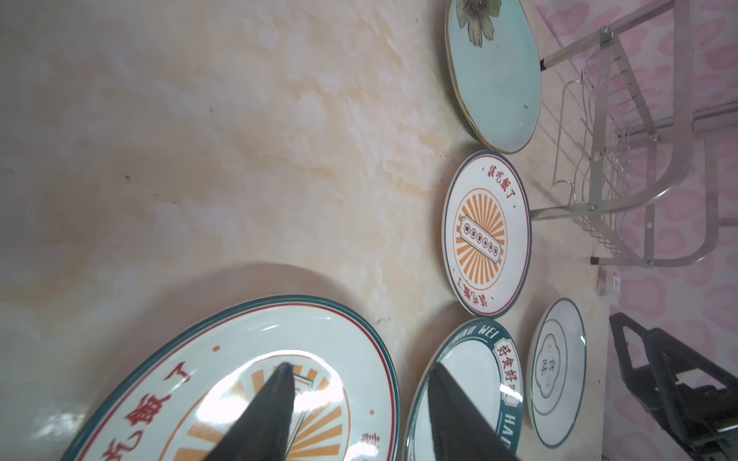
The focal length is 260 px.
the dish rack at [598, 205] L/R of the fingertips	Right.
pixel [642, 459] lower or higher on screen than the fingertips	Lower.
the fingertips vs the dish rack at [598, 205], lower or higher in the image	Lower.
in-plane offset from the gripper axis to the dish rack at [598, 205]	Right by 0.277 metres; down by 0.020 metres.
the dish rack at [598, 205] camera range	0.294 metres.
